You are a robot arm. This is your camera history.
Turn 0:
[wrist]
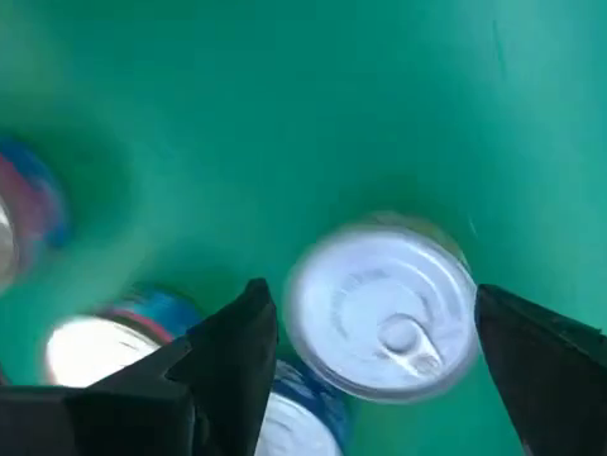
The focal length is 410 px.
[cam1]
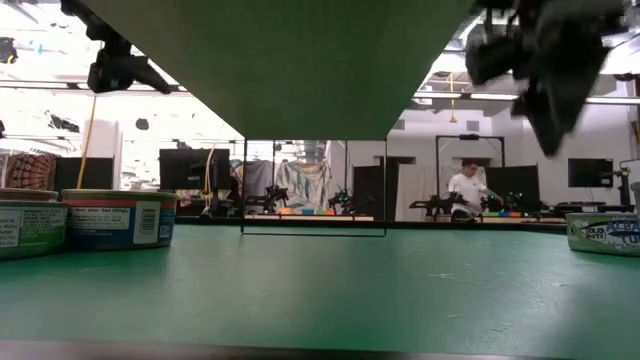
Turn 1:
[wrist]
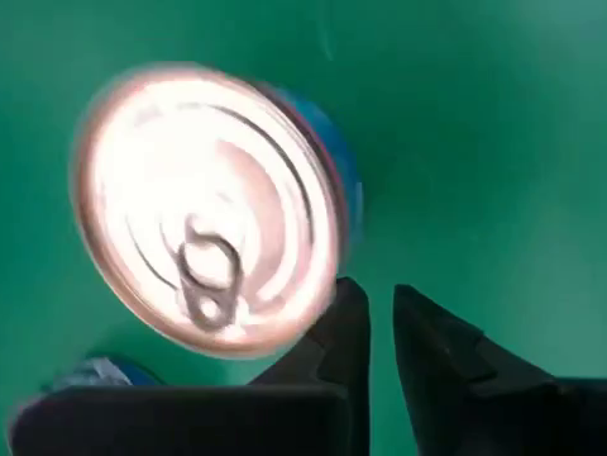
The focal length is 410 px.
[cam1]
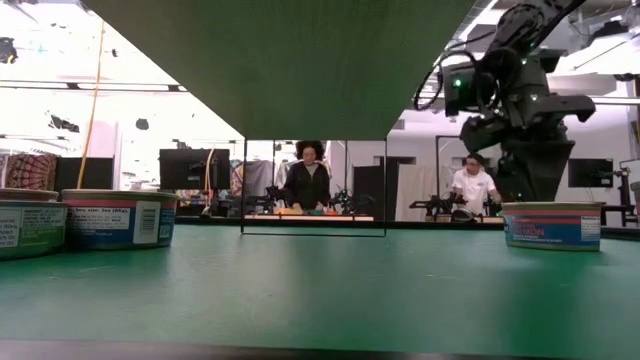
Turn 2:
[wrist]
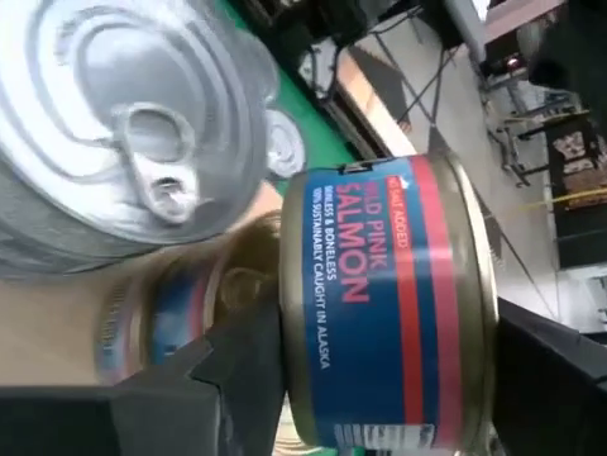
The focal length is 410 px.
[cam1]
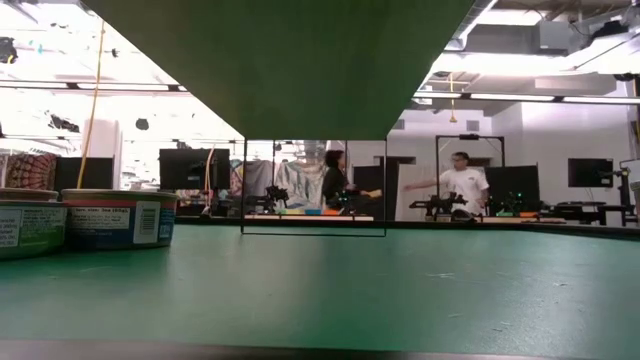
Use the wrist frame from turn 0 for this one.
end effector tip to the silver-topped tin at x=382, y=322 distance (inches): 2.8
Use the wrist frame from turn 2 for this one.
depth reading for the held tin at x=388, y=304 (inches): 3.3
